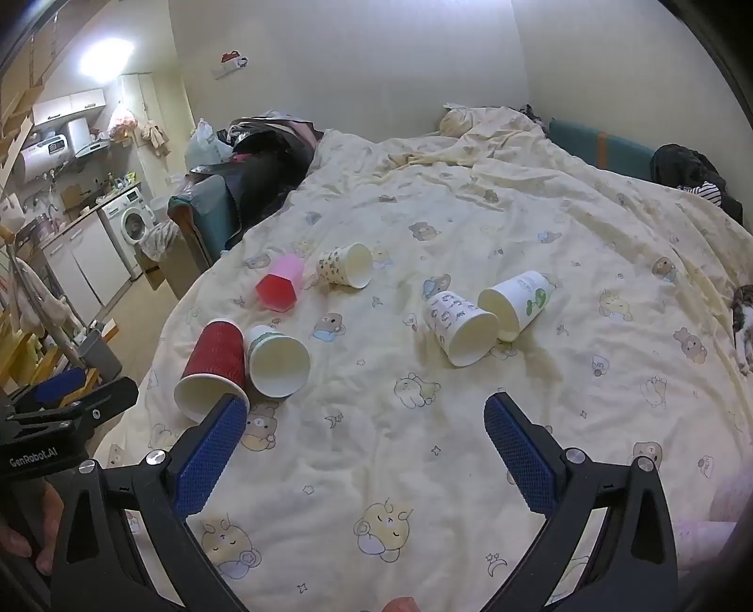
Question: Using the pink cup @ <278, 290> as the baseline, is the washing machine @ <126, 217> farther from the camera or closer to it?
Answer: Farther

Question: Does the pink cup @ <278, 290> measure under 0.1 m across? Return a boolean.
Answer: True

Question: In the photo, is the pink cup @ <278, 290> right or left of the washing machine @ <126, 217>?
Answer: Right

